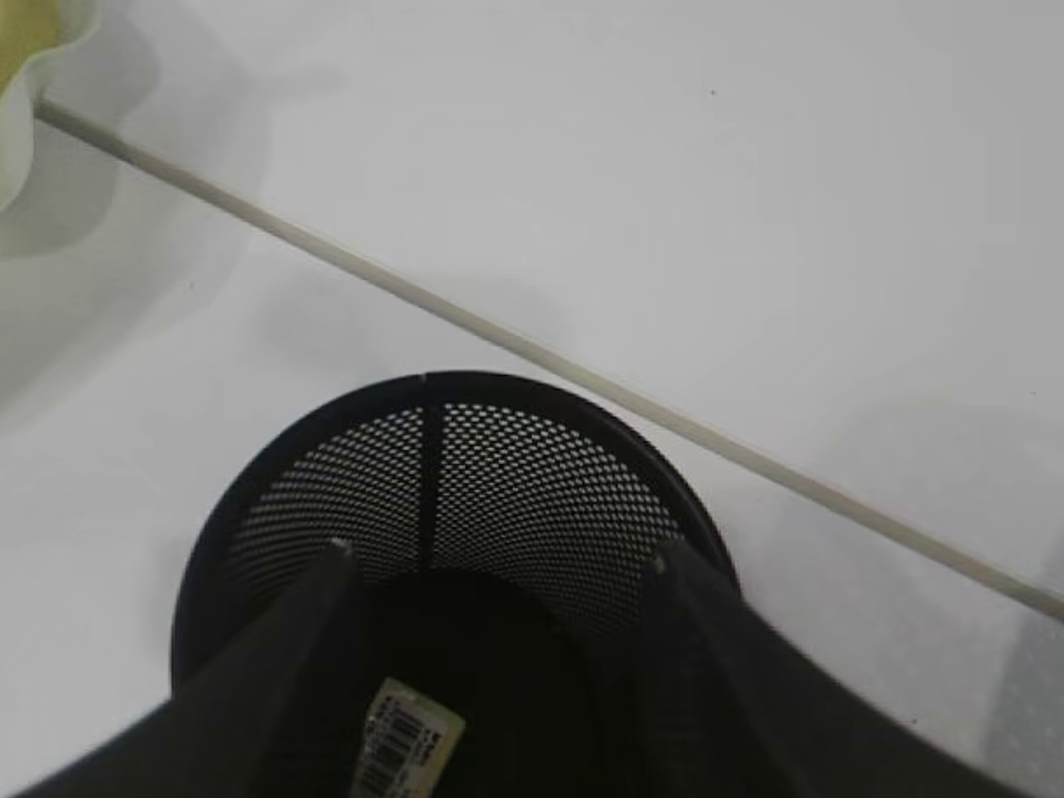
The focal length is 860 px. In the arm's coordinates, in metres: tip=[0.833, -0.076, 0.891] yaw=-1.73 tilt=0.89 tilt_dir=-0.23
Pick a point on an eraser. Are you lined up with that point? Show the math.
Eraser: pixel (396, 777)
Where the gripper would land if it went straight down: (459, 676)
Offset right in the picture ≈ -0.015 m
Offset up in the picture ≈ -0.023 m
Picture right, in the arm's axes = (cos(yaw), sin(yaw)) = (cos(-1.73), sin(-1.73)) = (-0.159, -0.987)
Picture up, in the arm's axes = (-sin(yaw), cos(yaw)) = (0.987, -0.159)
Move = offset right · picture right + offset up · picture up = -0.015 · (-0.159, -0.987) + (-0.023) · (0.987, -0.159) = (-0.020, 0.018) m
Goal = tip + move = (0.833, -0.076) + (-0.020, 0.018) = (0.813, -0.058) m
Distance to move = √((-0.020)² + 0.018²) = 0.027 m
Lined up (within 0.02 m)? 0.027 ≥ 0.02, so no
